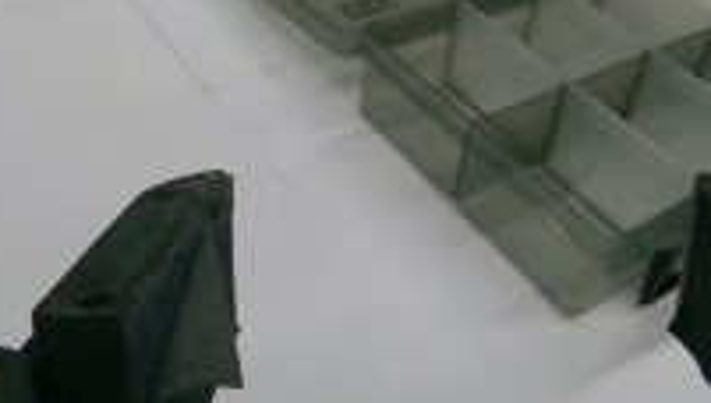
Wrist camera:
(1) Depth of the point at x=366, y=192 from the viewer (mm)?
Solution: 287 mm
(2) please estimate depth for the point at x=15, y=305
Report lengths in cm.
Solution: 23.9 cm
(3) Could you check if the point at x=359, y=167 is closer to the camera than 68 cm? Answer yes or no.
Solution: yes
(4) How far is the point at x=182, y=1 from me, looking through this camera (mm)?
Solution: 366 mm
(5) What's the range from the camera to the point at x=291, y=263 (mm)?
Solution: 260 mm
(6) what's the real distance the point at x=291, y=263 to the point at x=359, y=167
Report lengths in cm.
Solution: 5.4 cm
